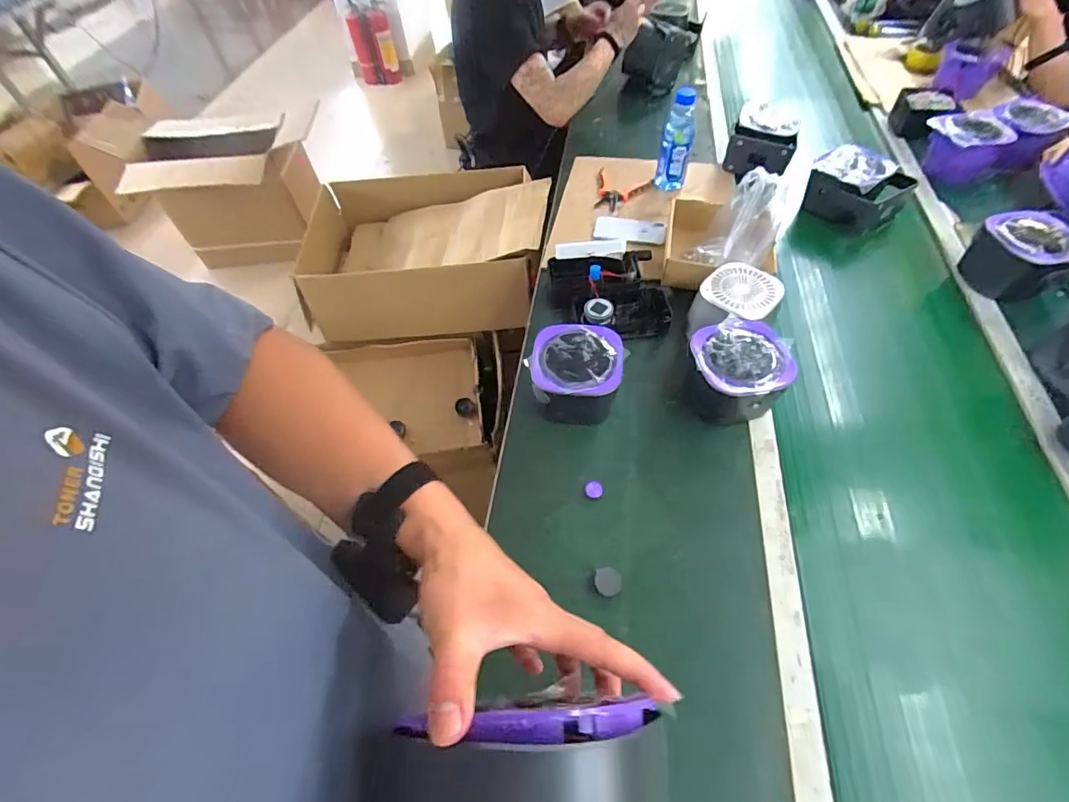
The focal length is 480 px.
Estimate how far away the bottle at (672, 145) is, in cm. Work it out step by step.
Endpoints: (689, 85), (665, 191)
Physical size: about 24.6 cm
Size in pixels = sqrt((689 - 665)^2 + (191 - 85)^2) = 109 px
Distance = focal length * physical size / size in pixels = 480 * 24.6 / 109 = 108.3 cm
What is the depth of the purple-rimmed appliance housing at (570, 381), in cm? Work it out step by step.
Endpoints: (576, 323), (576, 425)
Physical size: about 16.9 cm
Size in pixels = 425 - 323 = 102 px
Distance = focal length * physical size / size in pixels = 480 * 16.9 / 102 = 79.5 cm
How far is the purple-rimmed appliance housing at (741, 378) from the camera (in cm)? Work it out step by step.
Endpoints: (689, 372), (798, 372)
Physical size: about 17.9 cm
Size in pixels = 798 - 689 = 109 px
Distance = focal length * physical size / size in pixels = 480 * 17.9 / 109 = 78.8 cm
